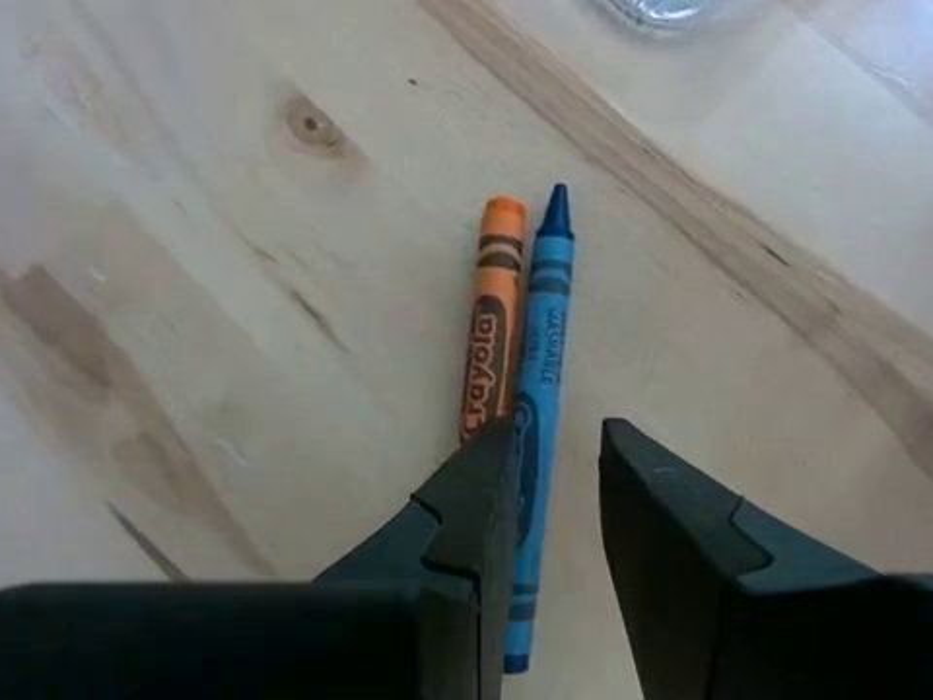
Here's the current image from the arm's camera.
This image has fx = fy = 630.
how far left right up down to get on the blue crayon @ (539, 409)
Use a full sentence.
Lining up the fingers on the blue crayon @ (539, 409) means moving them 0.4cm left and 0.2cm up.
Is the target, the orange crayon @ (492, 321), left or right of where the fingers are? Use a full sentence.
To grasp the orange crayon @ (492, 321), the jaws have to slide left.
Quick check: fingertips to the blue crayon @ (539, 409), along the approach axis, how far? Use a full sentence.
The axial distance from the jaws to the blue crayon @ (539, 409) is 1.2cm.
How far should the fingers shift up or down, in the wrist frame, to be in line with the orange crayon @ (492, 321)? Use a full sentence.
Viewed through the wrist-mounted camera, the orange crayon @ (492, 321) is displaced vertically from the gripper's boresight by 1.7cm up.
